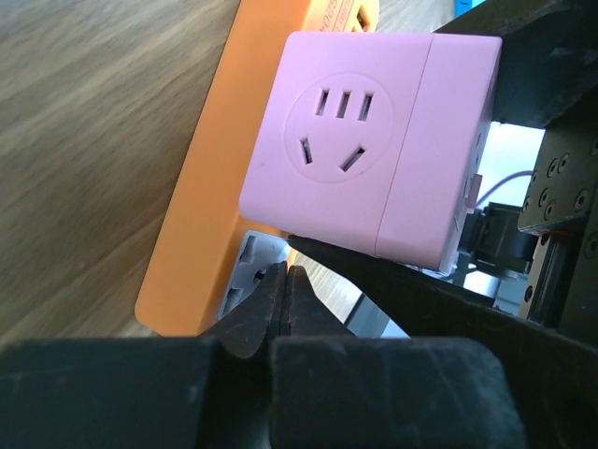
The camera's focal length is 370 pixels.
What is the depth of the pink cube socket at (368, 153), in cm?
9.6
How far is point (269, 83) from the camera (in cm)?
12.3
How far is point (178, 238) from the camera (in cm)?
12.6
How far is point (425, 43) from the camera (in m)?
0.091
